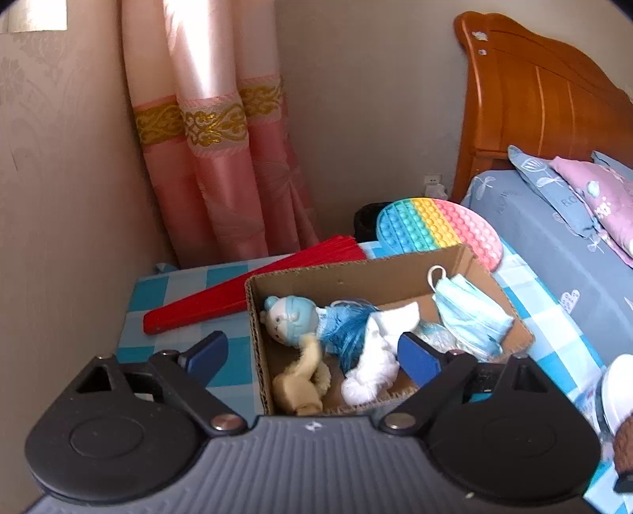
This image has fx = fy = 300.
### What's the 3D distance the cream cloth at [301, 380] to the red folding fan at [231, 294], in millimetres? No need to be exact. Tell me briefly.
Close to 152 mm.

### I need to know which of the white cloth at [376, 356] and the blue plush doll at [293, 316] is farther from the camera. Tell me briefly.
Farther: the blue plush doll

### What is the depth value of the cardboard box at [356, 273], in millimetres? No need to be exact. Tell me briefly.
Close to 276 mm.

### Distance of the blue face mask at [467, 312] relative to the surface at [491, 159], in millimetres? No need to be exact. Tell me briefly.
I'd say 903 mm.

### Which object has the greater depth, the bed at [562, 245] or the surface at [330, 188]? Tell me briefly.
The surface at [330, 188] is further away.

